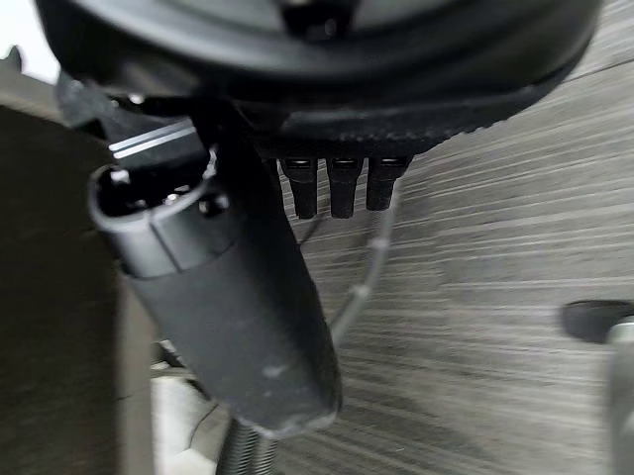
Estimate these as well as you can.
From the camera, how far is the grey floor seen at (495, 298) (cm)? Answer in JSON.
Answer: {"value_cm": 57.9}
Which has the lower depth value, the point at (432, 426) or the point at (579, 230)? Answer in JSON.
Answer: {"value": "point at (579, 230)"}
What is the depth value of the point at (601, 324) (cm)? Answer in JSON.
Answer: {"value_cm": 48.2}
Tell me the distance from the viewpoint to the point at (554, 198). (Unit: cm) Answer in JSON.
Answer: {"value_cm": 53.1}
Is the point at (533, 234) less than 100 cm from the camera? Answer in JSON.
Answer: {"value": true}
